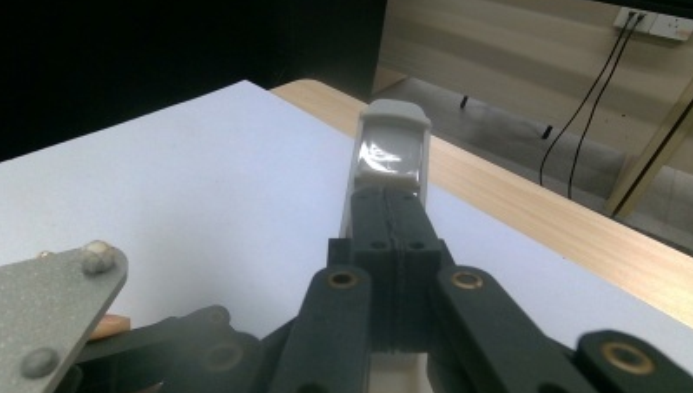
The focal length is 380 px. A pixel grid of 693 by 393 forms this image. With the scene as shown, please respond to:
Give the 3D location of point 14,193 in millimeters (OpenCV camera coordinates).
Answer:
(-266, -2, 301)

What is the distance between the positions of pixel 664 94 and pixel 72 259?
4.589ft

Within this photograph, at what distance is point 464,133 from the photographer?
1691 mm

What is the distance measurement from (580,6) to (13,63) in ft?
4.299

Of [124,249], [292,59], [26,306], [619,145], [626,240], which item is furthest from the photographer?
[619,145]

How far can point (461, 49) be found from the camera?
4.376 feet

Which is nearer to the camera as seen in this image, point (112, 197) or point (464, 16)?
point (112, 197)

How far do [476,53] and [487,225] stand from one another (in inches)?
46.77

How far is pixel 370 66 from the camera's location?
1.287 meters

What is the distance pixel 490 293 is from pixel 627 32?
1287 mm

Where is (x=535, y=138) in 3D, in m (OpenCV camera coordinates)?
(0.841, -0.258, 1.670)

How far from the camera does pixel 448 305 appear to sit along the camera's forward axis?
68 millimetres

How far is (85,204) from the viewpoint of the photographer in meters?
0.295

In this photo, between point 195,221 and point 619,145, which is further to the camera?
point 619,145

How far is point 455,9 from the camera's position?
1.276 metres

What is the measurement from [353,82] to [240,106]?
2.890ft

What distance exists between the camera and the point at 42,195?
30.1cm

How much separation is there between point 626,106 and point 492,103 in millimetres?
398

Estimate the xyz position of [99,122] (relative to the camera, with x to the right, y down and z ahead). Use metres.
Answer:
(-0.452, -0.135, 0.688)

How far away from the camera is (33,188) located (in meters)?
0.307

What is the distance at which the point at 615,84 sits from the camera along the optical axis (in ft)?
3.626

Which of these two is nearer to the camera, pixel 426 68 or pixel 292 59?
pixel 292 59

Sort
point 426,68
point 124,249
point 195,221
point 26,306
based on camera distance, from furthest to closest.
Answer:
1. point 426,68
2. point 195,221
3. point 124,249
4. point 26,306
